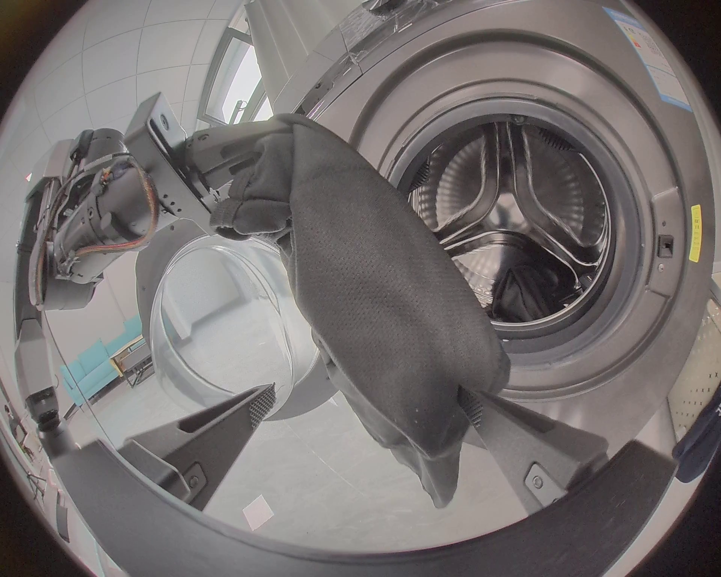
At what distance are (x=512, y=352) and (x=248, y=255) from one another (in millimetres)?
388

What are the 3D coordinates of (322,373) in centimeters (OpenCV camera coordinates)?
(-6.9, 15.0, 32.3)

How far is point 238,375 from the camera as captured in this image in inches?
11.40

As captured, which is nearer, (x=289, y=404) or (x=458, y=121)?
(x=458, y=121)

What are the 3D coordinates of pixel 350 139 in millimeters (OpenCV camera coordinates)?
(-16, -198, 221)

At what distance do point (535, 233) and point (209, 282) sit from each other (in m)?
0.62

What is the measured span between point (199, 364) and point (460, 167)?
688mm

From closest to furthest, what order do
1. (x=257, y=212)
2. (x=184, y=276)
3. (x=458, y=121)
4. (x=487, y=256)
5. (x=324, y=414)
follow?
(x=257, y=212) → (x=458, y=121) → (x=184, y=276) → (x=487, y=256) → (x=324, y=414)

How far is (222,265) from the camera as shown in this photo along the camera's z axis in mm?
245

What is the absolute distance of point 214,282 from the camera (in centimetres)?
24.6

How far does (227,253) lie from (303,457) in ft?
1.92

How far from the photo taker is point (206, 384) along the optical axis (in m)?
0.28

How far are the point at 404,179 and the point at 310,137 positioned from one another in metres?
0.16

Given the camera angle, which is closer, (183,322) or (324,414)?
(183,322)

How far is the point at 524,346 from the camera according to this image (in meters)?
0.21

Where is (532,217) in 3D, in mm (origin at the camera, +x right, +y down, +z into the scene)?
(363, -151, 320)

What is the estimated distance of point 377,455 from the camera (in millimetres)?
410

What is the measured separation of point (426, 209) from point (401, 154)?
0.35m

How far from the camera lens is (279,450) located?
481 mm

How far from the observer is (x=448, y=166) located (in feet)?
1.35

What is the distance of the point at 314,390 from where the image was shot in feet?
1.08

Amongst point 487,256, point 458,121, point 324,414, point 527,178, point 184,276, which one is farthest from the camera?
point 324,414
